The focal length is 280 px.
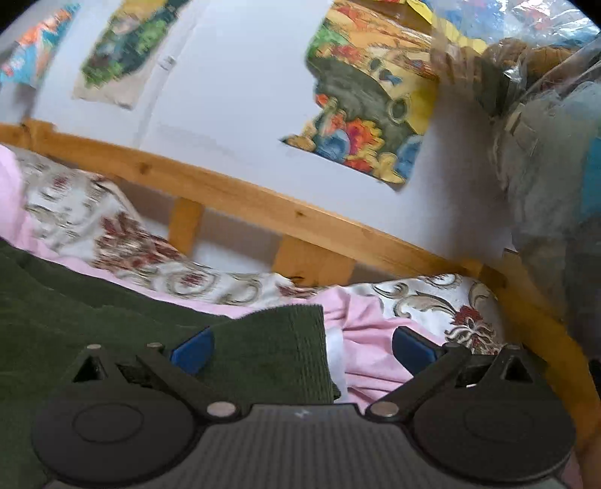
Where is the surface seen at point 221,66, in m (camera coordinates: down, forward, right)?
(-0.387, 0.427, -0.166)

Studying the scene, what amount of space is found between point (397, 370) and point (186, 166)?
1.349ft

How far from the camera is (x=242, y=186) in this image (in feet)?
1.352

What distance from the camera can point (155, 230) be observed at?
17.87 inches

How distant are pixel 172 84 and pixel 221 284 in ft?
1.386

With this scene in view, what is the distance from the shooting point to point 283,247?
433 mm

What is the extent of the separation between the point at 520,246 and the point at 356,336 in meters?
0.273

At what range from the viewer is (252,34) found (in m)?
0.410

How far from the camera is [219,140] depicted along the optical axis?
1.518 ft

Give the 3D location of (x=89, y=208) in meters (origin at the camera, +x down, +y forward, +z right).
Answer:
(-0.095, 0.357, -0.359)

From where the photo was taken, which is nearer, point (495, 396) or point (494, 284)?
point (495, 396)

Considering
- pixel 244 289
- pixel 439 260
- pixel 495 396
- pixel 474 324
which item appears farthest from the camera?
pixel 439 260

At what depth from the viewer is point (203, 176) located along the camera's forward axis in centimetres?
40.7

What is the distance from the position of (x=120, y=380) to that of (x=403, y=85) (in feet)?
1.902

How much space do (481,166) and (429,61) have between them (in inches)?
9.54

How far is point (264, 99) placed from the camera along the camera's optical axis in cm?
44.7

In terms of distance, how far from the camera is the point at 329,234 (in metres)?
0.428

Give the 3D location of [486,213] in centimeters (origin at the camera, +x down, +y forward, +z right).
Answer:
(-10.8, 49.1, 37.4)

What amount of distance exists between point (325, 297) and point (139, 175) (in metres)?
0.371

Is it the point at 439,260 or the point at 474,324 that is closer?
the point at 474,324

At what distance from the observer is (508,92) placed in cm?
27.6

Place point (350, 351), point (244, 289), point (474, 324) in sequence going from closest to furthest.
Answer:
point (350, 351)
point (474, 324)
point (244, 289)

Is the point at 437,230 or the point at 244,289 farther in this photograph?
the point at 437,230
